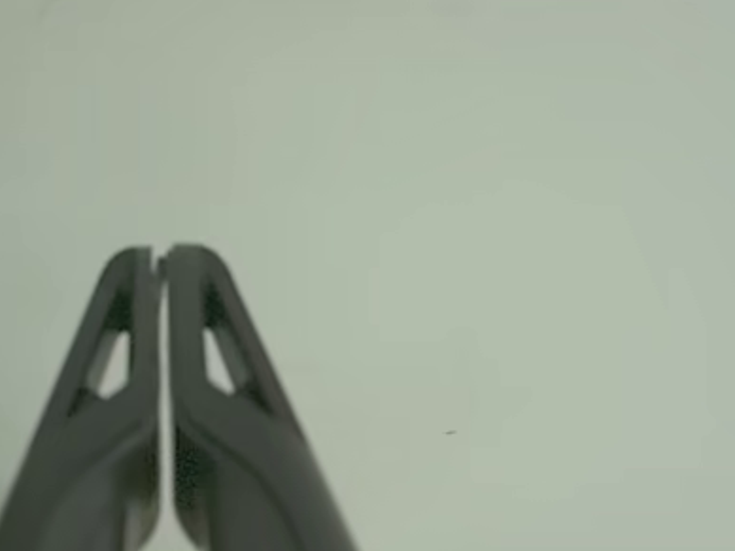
Pixel <167, 33> lies at roughly 565 mm from the camera.
The camera depth at pixel <603, 353> is 765 mm.
For pixel <726, 434> versus pixel <6, 300>, the deeper object is pixel <726, 434>.
The camera is separated from pixel <531, 480> by 837 mm.
